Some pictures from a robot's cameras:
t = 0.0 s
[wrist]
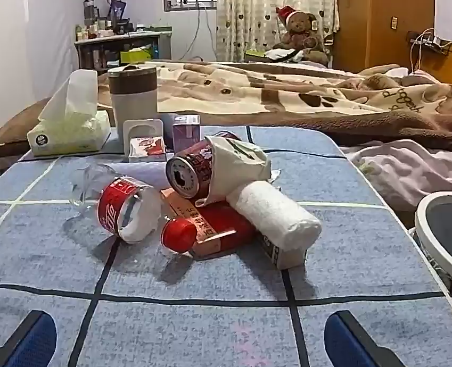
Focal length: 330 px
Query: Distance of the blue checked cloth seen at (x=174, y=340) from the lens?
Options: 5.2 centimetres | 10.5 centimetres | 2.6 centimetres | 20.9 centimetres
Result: 20.9 centimetres
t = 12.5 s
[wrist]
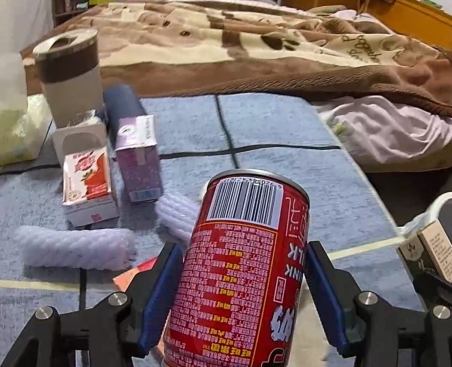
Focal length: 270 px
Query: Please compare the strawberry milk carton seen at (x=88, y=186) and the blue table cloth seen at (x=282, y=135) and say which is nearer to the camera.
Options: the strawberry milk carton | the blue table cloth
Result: the strawberry milk carton
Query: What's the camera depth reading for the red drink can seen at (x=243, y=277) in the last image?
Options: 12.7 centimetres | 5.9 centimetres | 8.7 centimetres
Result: 8.7 centimetres
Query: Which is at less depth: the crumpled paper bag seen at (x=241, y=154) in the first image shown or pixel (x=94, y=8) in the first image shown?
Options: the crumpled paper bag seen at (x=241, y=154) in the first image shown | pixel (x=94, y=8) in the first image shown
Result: the crumpled paper bag seen at (x=241, y=154) in the first image shown
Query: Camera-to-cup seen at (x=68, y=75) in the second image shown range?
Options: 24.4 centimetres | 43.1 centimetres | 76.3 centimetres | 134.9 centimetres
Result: 24.4 centimetres
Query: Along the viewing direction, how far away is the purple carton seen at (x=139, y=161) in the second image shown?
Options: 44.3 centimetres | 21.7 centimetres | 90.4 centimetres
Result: 21.7 centimetres
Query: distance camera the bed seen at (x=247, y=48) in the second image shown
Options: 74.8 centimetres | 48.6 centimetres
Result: 74.8 centimetres
